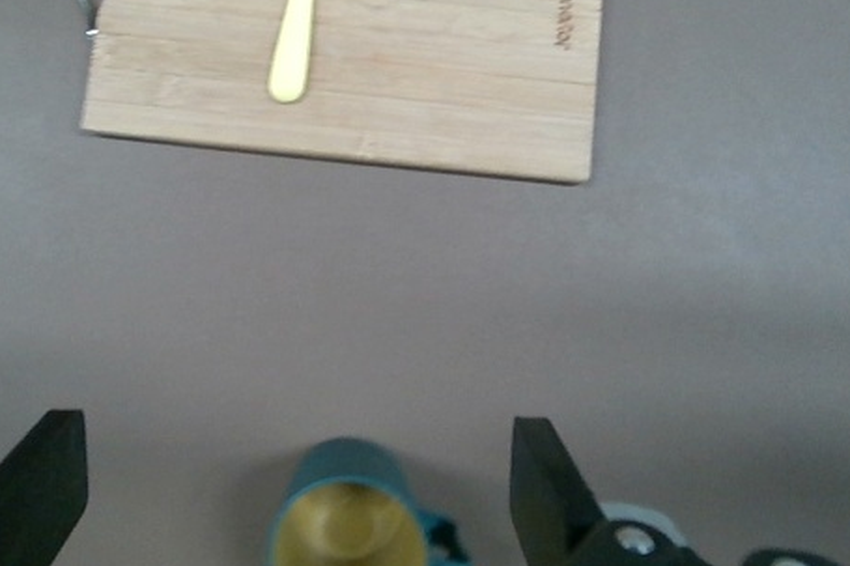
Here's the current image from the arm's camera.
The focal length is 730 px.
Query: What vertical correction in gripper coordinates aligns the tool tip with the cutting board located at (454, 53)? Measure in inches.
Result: 4.7 up
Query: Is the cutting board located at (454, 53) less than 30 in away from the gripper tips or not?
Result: yes
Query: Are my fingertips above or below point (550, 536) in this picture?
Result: above
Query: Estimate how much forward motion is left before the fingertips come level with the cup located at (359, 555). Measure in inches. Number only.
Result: 9.4
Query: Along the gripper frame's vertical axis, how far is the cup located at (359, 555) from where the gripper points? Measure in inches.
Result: 6.9 down
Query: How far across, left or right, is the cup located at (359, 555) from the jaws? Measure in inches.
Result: 0.7 to the right
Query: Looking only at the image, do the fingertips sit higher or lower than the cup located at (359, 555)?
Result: higher
